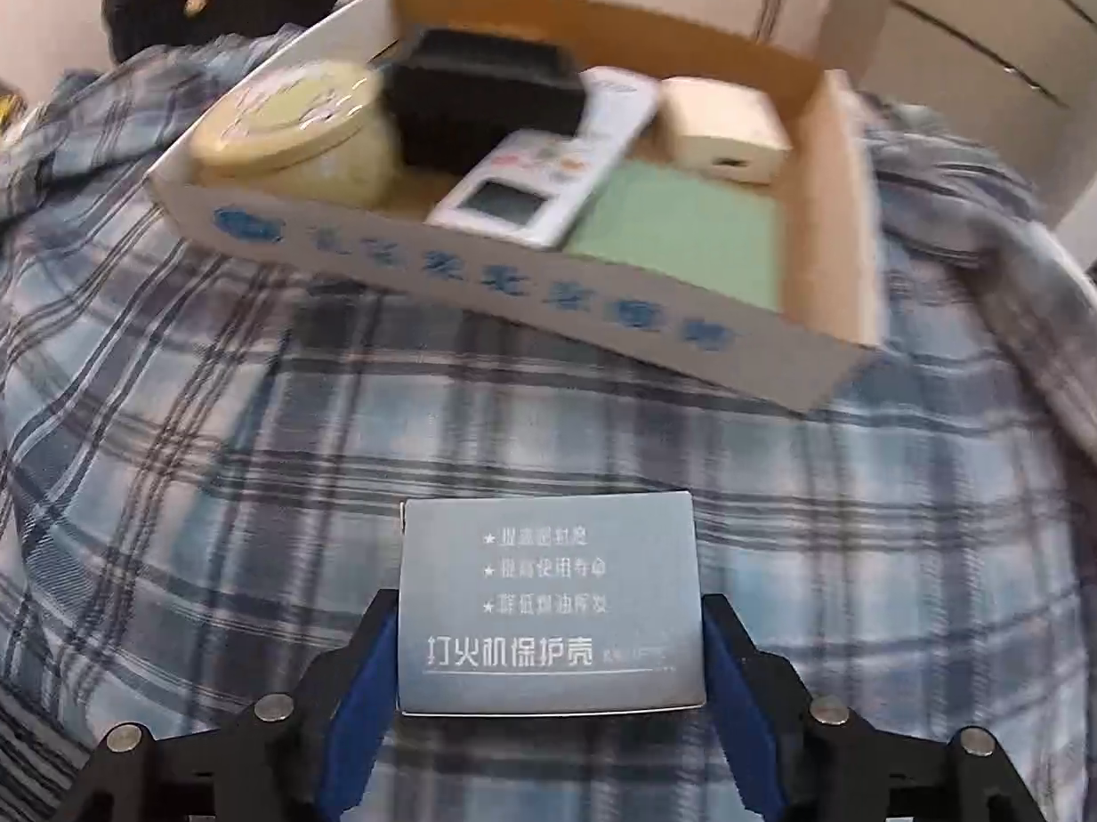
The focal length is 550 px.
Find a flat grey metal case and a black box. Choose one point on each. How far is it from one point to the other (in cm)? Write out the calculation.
Flat grey metal case: at (549, 601), depth ~ 10.7 cm
Black box: at (482, 94), depth ~ 14.8 cm
Gap in the image plane ~ 14.8 cm
Depth gap = 14.8 - 10.7 = 4.1 cm
Straight-line distance = sqrt(gap in the image plane**2 + depth gap**2) = sqrt(14.8**2 + 4.1**2) = 15.4 cm
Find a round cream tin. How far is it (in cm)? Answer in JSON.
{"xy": [300, 125], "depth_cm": 13.2}
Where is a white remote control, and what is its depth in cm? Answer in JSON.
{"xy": [549, 179], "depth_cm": 16.7}
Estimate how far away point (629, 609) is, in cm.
10.7
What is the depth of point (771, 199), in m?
0.189
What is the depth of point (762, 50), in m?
0.189
